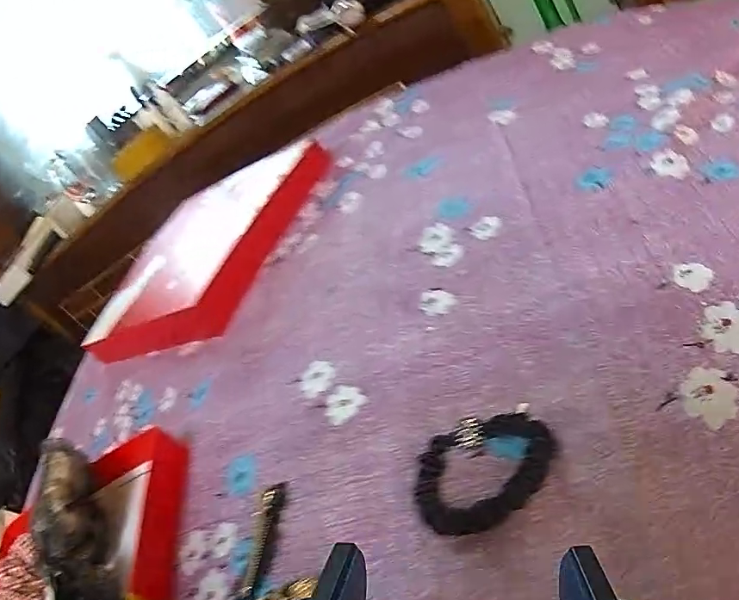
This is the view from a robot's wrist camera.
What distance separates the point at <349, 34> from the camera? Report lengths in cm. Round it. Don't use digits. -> Sixty-eight centimetres
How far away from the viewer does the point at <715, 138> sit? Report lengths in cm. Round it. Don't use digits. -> Twenty-seven centimetres
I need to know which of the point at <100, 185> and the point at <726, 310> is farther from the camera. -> The point at <100, 185>
